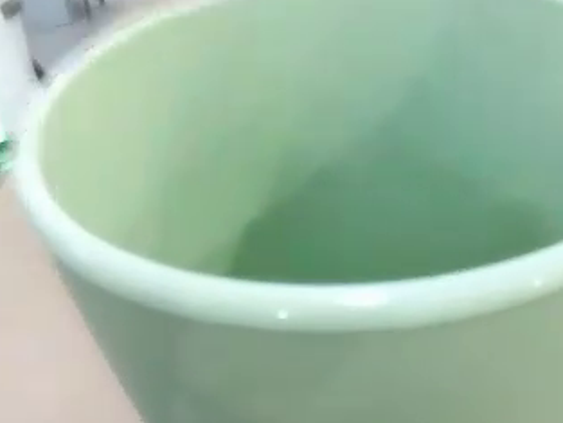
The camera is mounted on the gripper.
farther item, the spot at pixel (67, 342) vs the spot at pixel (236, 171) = spot at pixel (67, 342)
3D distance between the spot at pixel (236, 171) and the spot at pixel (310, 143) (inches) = 0.6
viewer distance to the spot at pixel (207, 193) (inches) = 4.7
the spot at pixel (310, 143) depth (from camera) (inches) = 4.9
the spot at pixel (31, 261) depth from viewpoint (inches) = 16.1
